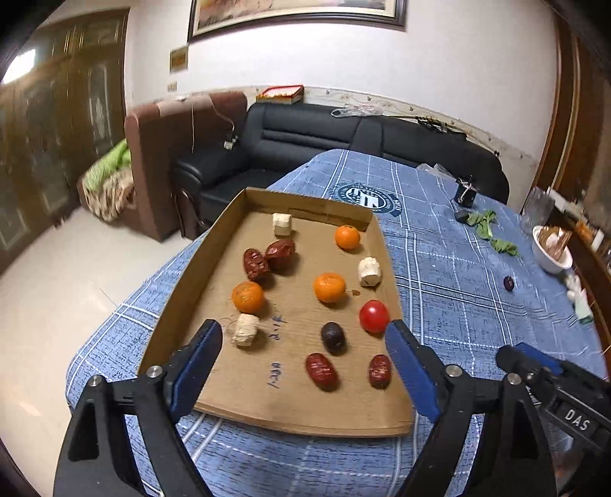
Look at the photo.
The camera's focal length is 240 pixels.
What's the depth to pixel (146, 332)? -> 0.186 meters
Find the depth of pixel (218, 121). -> 1.356 meters
Can you see whether pixel (397, 354) or pixel (363, 432) is farther from the camera? -> pixel (363, 432)
Could you estimate how far pixel (364, 295) is from the camera? -> 0.261 meters
